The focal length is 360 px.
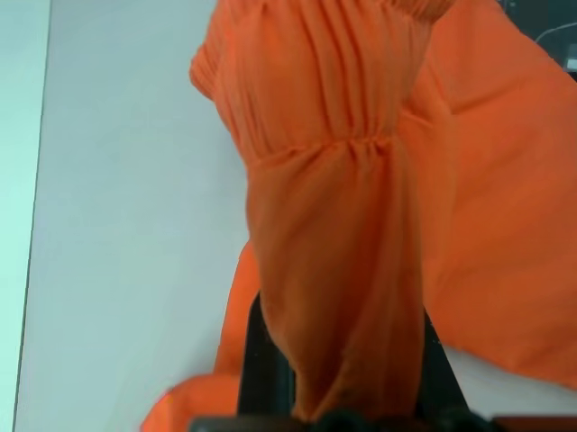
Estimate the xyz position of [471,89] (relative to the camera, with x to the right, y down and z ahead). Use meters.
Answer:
(0.095, -0.065, 0.182)

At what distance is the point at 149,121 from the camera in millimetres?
309

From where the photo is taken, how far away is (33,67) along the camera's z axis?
1.313ft

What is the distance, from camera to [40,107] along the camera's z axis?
1.195 feet

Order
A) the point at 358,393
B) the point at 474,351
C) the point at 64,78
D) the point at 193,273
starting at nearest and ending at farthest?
the point at 358,393, the point at 474,351, the point at 193,273, the point at 64,78

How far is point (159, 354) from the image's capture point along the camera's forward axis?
0.731 feet

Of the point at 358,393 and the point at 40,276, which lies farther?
the point at 40,276

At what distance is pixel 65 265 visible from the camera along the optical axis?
27.0 cm

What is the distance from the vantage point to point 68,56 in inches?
15.44

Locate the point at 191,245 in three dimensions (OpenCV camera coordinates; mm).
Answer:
(-66, 21, 249)

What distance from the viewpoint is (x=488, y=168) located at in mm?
165

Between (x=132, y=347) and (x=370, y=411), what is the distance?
0.207 metres

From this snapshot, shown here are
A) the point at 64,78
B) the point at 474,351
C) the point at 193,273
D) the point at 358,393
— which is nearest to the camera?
the point at 358,393

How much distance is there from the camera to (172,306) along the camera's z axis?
0.766 ft

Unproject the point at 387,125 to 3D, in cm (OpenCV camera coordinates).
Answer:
(1.9, -1.7, 6.7)

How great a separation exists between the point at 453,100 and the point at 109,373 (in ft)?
0.849

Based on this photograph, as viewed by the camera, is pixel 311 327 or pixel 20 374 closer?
pixel 311 327

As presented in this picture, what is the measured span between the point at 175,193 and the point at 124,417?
15.1cm

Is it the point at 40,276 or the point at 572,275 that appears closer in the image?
the point at 572,275

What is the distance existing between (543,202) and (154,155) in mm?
263

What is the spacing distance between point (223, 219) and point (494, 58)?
188 millimetres

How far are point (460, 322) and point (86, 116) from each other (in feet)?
1.156

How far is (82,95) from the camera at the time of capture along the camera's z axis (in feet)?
1.157
